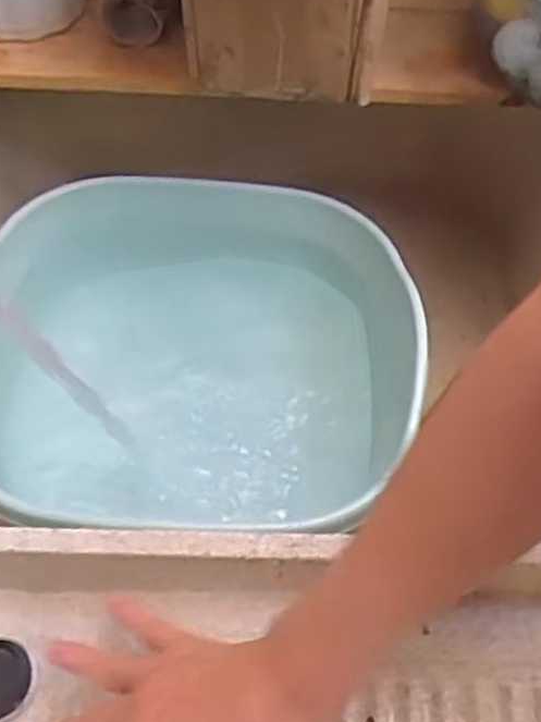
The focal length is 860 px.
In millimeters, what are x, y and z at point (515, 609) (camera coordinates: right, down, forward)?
(128, 129, 453)

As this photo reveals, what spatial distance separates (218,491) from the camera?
24.24 inches

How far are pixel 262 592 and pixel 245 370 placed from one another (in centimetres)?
23.1

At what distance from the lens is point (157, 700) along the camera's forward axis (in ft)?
1.300

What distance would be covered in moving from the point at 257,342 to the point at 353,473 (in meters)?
0.140

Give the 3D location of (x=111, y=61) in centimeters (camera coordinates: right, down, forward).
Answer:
(-11.4, -21.5, 60.6)

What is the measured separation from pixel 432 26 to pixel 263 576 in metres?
0.417

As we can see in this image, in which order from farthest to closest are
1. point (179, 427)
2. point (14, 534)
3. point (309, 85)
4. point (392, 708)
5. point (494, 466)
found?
1. point (179, 427)
2. point (309, 85)
3. point (14, 534)
4. point (392, 708)
5. point (494, 466)

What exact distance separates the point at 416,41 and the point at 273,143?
24.9cm

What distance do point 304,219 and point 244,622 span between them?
1.085ft

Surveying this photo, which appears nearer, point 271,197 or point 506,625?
point 506,625

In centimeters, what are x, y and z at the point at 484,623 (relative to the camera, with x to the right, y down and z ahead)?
(11.2, 13.7, 45.3)

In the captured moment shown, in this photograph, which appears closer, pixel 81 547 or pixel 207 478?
pixel 81 547

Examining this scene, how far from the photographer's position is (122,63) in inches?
23.88

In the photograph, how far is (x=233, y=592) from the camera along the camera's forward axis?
1.618 feet

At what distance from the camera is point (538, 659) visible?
1.443 feet

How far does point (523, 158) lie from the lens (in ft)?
2.783

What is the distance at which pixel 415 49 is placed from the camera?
60.4 centimetres

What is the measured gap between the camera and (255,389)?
0.672 m

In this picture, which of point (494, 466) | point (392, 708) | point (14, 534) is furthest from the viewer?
point (14, 534)

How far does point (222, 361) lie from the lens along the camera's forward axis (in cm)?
68.8

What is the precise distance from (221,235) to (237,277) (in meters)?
0.039
